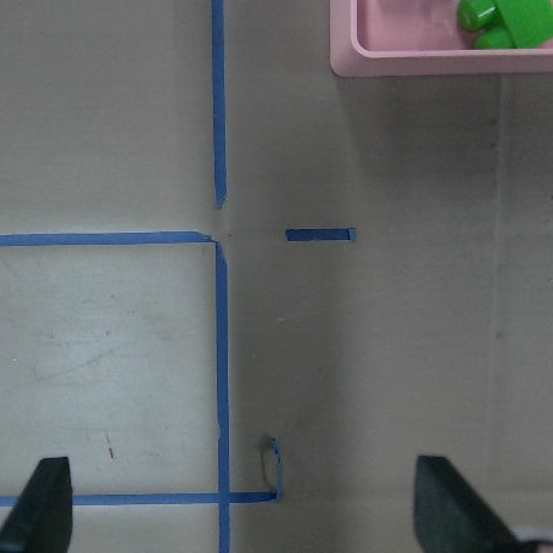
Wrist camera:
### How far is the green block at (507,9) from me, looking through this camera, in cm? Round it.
44

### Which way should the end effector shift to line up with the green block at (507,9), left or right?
right

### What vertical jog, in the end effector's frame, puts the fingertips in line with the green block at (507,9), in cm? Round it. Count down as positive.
-22

